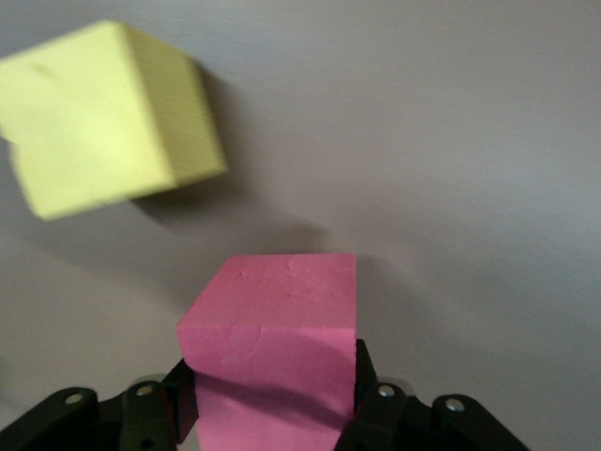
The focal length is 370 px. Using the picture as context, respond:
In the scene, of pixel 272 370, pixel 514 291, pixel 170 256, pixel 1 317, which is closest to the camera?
pixel 272 370

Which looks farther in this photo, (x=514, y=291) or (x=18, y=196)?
(x=18, y=196)

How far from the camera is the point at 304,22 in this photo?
16.8 centimetres

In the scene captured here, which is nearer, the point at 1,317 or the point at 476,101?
the point at 476,101

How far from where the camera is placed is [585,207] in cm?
17.4

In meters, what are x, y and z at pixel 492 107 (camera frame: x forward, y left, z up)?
(0.168, -0.088, 0.057)

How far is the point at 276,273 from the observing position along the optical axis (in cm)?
14.8

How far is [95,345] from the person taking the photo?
0.233 meters

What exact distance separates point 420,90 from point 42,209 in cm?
17.2

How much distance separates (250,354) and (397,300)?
0.350ft

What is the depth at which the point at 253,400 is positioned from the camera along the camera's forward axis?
0.123m

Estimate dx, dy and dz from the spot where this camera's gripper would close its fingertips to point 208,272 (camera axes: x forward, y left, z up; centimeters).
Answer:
(4.5, 4.4, 3.7)

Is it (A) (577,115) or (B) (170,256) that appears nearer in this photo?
(A) (577,115)

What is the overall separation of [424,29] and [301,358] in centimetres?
15.0

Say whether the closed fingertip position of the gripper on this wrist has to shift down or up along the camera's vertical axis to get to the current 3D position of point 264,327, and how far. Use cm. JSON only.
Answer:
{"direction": "up", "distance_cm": 3.2}

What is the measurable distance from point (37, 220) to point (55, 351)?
0.296 ft

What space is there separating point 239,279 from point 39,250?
0.507 feet

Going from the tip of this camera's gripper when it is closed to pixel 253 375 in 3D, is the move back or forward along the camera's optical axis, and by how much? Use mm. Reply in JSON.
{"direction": "back", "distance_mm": 45}

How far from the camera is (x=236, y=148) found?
18.8cm

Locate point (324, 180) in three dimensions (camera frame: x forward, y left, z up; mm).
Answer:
(187, -11, 25)

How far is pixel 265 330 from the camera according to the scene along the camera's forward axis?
0.113 m

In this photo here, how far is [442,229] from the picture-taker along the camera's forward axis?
186 mm

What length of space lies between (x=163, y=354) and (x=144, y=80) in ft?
0.548

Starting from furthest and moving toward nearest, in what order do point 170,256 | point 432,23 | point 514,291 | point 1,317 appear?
point 1,317 → point 170,256 → point 514,291 → point 432,23

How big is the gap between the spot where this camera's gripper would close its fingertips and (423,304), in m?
0.085

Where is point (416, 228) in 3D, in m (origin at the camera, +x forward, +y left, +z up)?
(0.187, -0.058, 0.000)

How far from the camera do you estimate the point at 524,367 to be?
0.200 m
